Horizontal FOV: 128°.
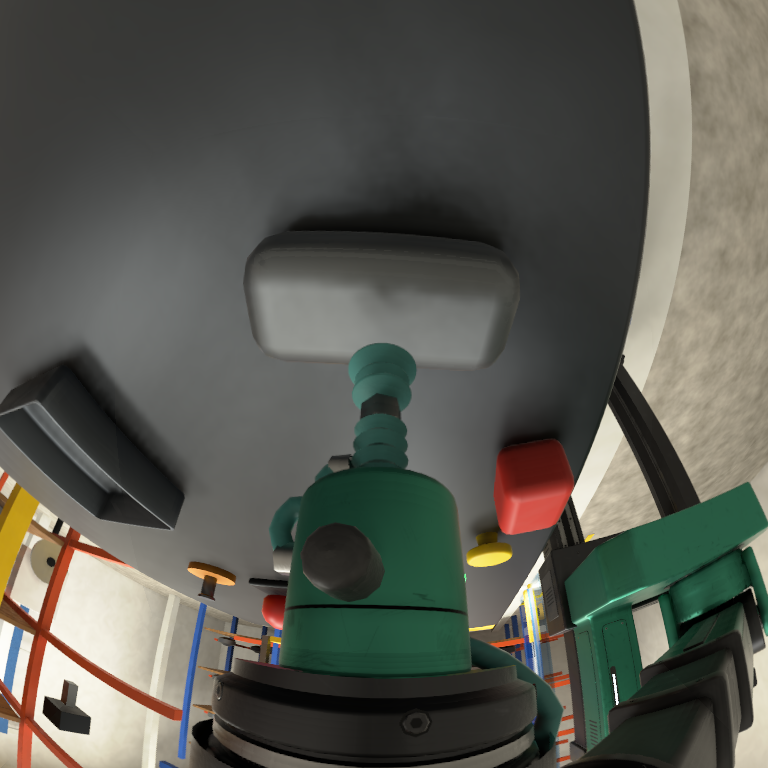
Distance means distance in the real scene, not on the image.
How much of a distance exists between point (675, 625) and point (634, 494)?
8.131ft

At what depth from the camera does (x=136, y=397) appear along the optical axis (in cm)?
24.4

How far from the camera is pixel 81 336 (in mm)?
199

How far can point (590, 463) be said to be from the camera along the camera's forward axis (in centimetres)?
155.1

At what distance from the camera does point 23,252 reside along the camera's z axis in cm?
14.3

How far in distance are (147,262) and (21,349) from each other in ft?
0.748

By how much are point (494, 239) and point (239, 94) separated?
0.482 ft

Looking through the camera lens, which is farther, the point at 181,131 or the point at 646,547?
the point at 646,547

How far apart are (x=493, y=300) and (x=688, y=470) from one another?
3180 millimetres

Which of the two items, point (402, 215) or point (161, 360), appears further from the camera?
point (161, 360)

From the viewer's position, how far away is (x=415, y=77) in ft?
0.351

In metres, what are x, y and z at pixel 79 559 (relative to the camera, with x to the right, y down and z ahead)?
(-6.738, 3.884, 4.724)

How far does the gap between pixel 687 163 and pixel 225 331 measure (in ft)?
4.063

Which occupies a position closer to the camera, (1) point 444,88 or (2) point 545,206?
(1) point 444,88

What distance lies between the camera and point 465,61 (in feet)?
0.328

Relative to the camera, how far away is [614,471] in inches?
74.10

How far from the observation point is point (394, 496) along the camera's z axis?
0.066m

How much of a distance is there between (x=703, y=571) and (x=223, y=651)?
12.969 m

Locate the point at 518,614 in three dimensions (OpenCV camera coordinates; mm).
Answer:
(2924, 5012, 5886)

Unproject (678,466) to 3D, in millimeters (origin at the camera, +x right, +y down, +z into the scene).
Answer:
(748, 209, 626)

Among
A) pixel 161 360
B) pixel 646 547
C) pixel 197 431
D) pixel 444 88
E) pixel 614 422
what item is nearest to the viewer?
pixel 444 88

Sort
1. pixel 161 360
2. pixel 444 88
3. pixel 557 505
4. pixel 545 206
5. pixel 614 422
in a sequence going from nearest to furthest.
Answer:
pixel 444 88 < pixel 545 206 < pixel 161 360 < pixel 557 505 < pixel 614 422

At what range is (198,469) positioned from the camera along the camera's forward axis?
12.35 inches
